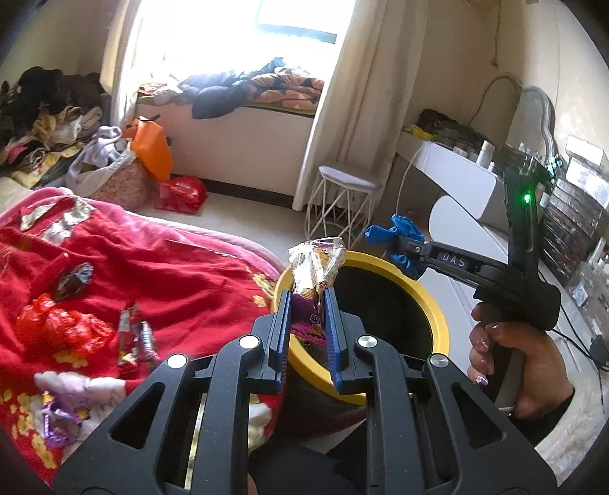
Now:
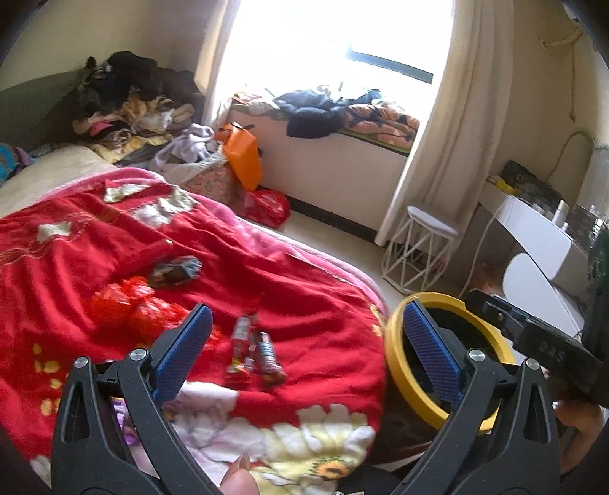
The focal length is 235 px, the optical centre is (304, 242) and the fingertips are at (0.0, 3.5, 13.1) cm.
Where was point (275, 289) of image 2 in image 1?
[155, 277]
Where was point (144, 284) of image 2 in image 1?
[47, 299]
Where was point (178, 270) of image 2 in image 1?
[73, 279]
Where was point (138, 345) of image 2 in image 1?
[53, 354]
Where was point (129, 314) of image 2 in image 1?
[40, 329]
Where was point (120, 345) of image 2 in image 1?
[42, 358]
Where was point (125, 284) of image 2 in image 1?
[34, 303]
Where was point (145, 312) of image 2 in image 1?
[50, 323]
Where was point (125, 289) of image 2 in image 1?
[35, 308]
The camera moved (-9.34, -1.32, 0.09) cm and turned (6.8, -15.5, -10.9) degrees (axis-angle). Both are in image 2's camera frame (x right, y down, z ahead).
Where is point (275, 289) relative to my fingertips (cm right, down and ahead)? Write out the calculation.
Match in image 1: (155, 277)
Lens distortion: too large to triangulate
Depth ≈ 30.8 cm
Right of the camera ≈ -4.0 cm
Down from the camera ≈ 6.4 cm
From the fingertips = (right, down, depth) − fingertips = (-4.0, 6.4, 30.8) − (0.0, 3.5, 13.1) = (-4.0, 2.9, 17.7) cm
Between the fingers? no
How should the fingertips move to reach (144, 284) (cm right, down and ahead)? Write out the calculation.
Match in image 1: (47, 299)
Lens distortion: too large to triangulate
Depth ≈ 21.7 cm
Right of the camera ≈ -18.1 cm
Down from the camera ≈ 4.8 cm
From the fingertips = (right, down, depth) − fingertips = (-18.1, 4.8, 21.7) − (0.0, 3.5, 13.1) = (-18.1, 1.3, 8.6) cm
Between the fingers? no
